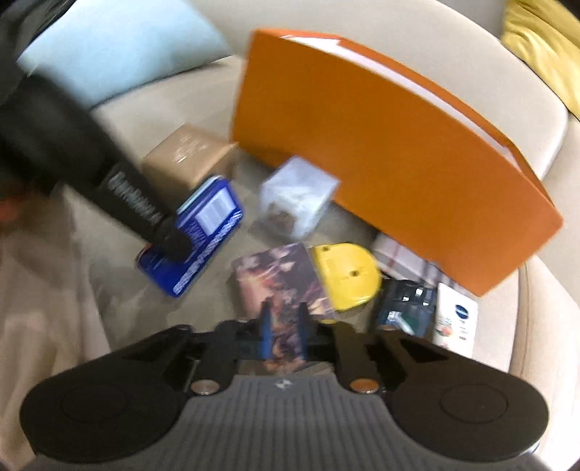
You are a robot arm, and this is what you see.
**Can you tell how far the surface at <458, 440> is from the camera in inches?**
1.4

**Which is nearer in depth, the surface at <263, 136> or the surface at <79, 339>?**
surface at <79, 339>

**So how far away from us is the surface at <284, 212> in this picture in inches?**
8.9

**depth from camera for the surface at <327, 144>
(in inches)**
8.5

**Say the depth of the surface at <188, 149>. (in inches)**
8.2

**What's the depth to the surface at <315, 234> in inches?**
10.1

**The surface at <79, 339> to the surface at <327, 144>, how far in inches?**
10.3

